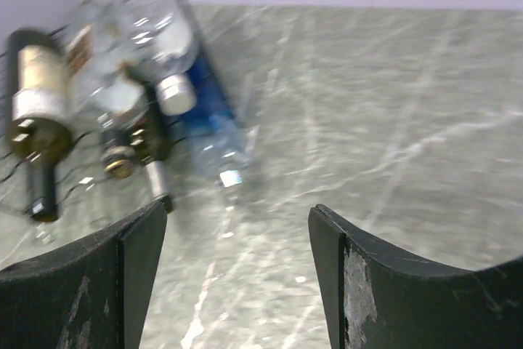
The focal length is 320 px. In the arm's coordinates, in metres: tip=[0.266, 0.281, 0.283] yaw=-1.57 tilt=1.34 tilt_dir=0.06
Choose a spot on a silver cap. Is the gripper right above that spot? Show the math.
Silver cap: pixel (176, 96)
Going straight down, the gripper lands at: (294, 285)
Offset right in the image: about -0.099 m
Offset up in the image: about 0.173 m
Image right, in the arm's axes = (cos(yaw), sin(yaw)) = (cos(-1.57), sin(-1.57)) = (0.001, -1.000)
Image up, in the arm's axes = (-sin(yaw), cos(yaw)) = (1.000, 0.001)
Move = offset right * image right + offset up * image up = -0.099 * (0.001, -1.000) + 0.173 * (1.000, 0.001) = (0.173, 0.099) m
New position = tip + move = (0.266, 0.281) + (0.173, 0.099) = (0.439, 0.380) m
Length of the move = sqrt(0.173^2 + 0.099^2) = 0.199 m
Lined up (within 0.02 m)? 0.199 >= 0.02, so no
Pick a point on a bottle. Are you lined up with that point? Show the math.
Bottle: pixel (38, 125)
Going straight down, the gripper lands at: (294, 285)
Offset right in the image: about -0.272 m
Offset up in the image: about 0.162 m
Image right, in the arm's axes = (cos(yaw), sin(yaw)) = (cos(-1.57), sin(-1.57)) = (0.001, -1.000)
Image up, in the arm's axes = (-sin(yaw), cos(yaw)) = (1.000, 0.001)
Move = offset right * image right + offset up * image up = -0.272 * (0.001, -1.000) + 0.162 * (1.000, 0.001) = (0.162, 0.272) m
New position = tip + move = (0.266, 0.281) + (0.162, 0.272) = (0.428, 0.553) m
Length of the move = sqrt(0.162^2 + 0.272^2) = 0.317 m
Lined up (within 0.02 m)? 0.317 >= 0.02, so no
